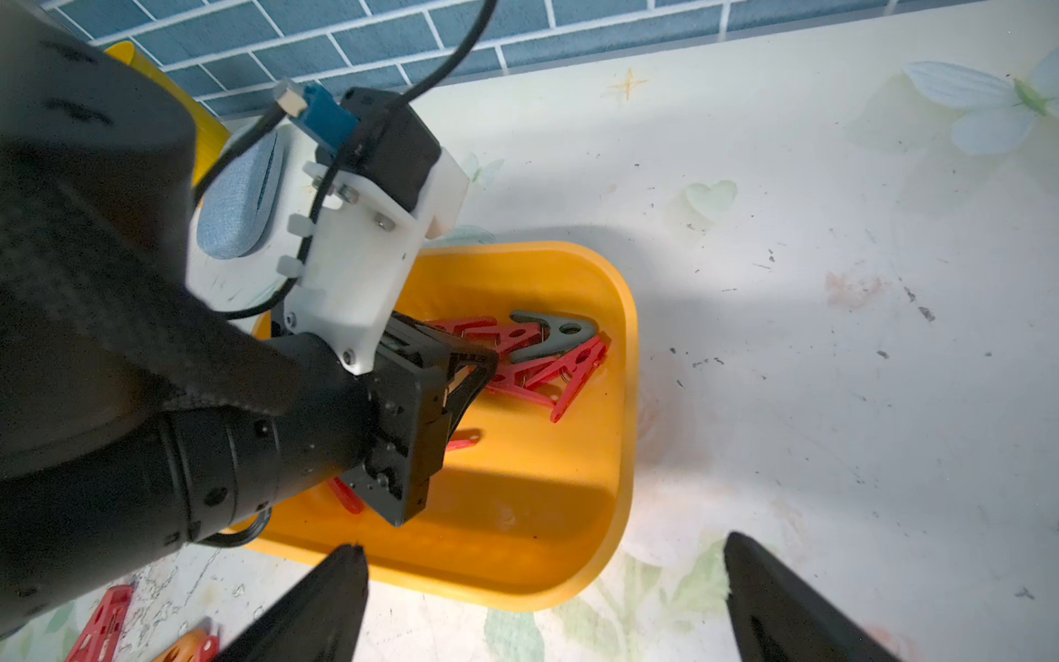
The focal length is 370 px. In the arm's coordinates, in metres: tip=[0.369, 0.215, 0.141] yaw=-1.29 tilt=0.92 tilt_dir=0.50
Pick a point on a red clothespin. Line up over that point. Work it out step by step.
Red clothespin: at (97, 642)
Spot straight below the gripper: (600, 539)
Gap right in the image ~ -0.361 m
Gap up in the image ~ -0.069 m
Image right, in the arm's axes = (cos(yaw), sin(yaw)) = (cos(-1.29), sin(-1.29)) = (0.277, -0.961)
Image up, in the arm's axes = (-sin(yaw), cos(yaw)) = (0.961, 0.277)
Move = gap right * image right + gap up * image up = -0.361 * (0.277, -0.961) + (-0.069) * (0.961, 0.277) = (-0.166, 0.328) m
New position = tip + move = (0.369, 0.215) + (-0.166, 0.328) = (0.203, 0.543) m
Length of the move = sqrt((-0.166)**2 + 0.328**2) = 0.368 m
Lined up to begin with (within 0.02 m)? 0.368 >= 0.02, so no
